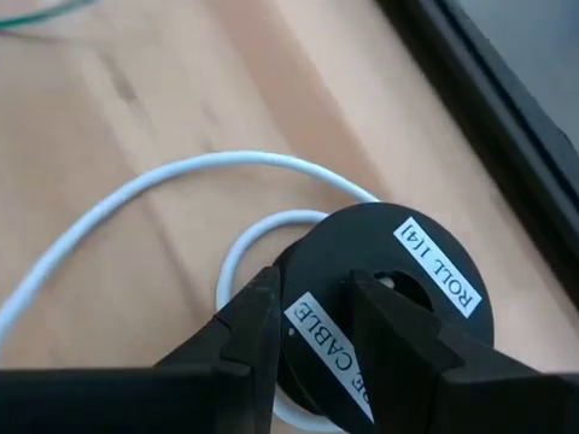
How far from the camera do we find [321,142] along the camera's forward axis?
155 mm

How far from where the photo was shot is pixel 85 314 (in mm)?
116

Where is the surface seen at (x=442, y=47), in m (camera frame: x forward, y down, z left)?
(0.176, -0.076, -0.068)

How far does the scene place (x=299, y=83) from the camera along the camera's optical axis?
0.159 m

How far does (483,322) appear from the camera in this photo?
11.5 centimetres

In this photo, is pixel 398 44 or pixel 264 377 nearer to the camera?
pixel 264 377

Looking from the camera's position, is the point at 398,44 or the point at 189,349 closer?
the point at 189,349

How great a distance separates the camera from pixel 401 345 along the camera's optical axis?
7.1cm

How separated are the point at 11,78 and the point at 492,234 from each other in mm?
191

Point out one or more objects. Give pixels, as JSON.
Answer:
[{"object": "white cord", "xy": [109, 211]}]

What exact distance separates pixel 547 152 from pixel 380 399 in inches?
5.52

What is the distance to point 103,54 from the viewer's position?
13.9 cm

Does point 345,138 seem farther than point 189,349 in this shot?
Yes

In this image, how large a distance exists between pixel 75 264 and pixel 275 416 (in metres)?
0.079

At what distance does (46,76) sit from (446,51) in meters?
0.161

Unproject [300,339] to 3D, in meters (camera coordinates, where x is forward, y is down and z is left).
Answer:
(0.100, 0.031, -0.003)

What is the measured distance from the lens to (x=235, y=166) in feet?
0.467

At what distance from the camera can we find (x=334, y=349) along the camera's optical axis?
0.101m
